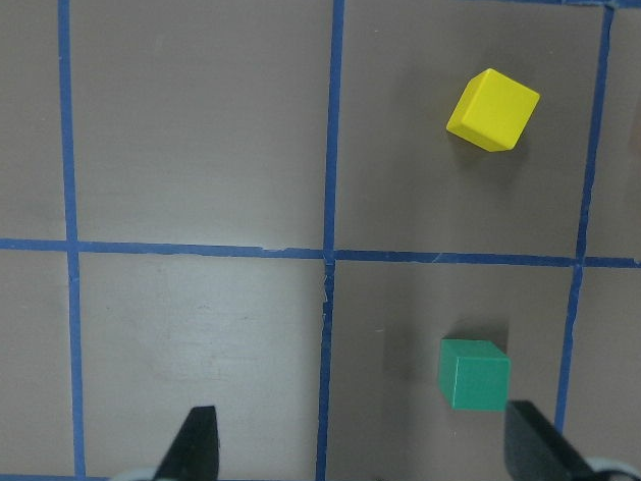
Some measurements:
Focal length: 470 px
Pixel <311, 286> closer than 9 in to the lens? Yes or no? no
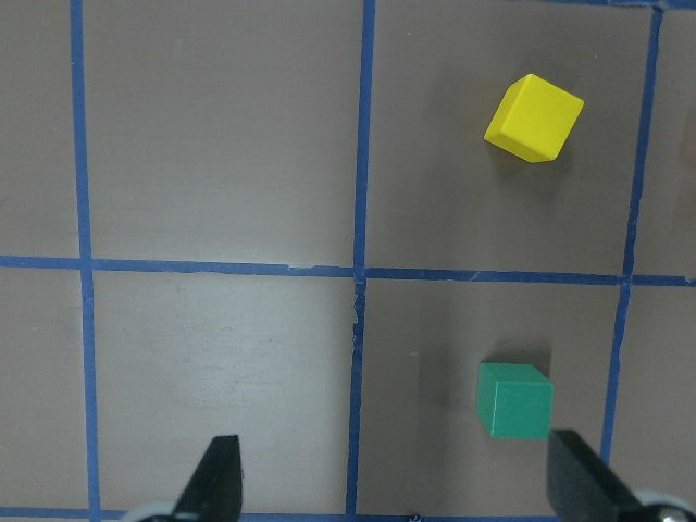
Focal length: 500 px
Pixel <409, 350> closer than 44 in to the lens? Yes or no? yes
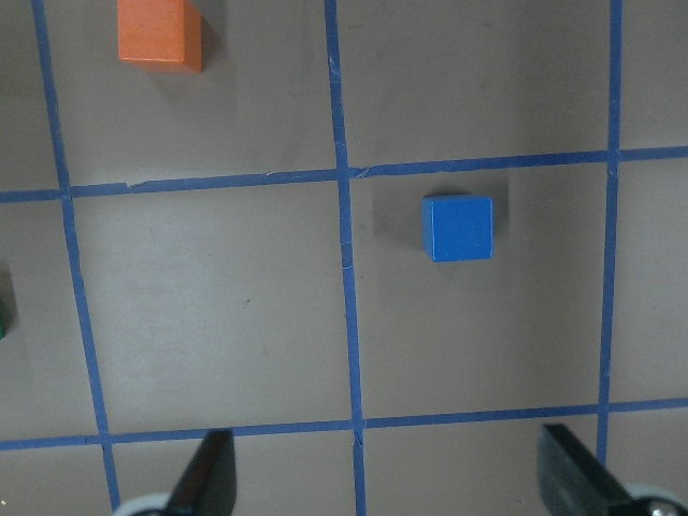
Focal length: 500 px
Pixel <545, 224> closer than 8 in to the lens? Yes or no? no
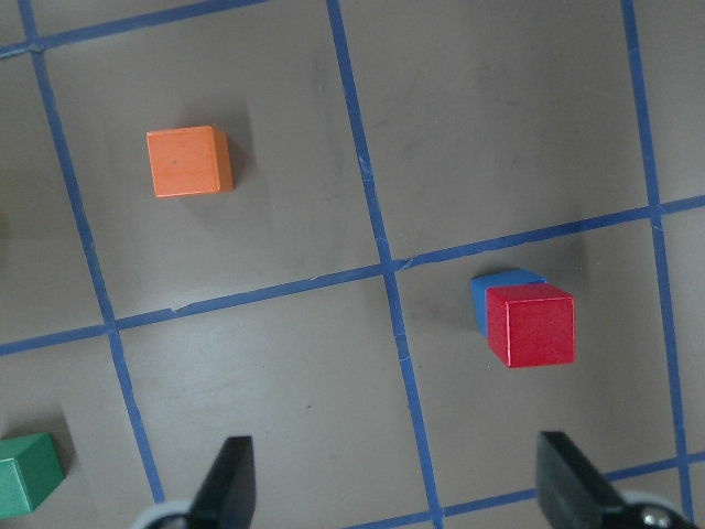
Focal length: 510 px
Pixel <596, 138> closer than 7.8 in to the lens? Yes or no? no
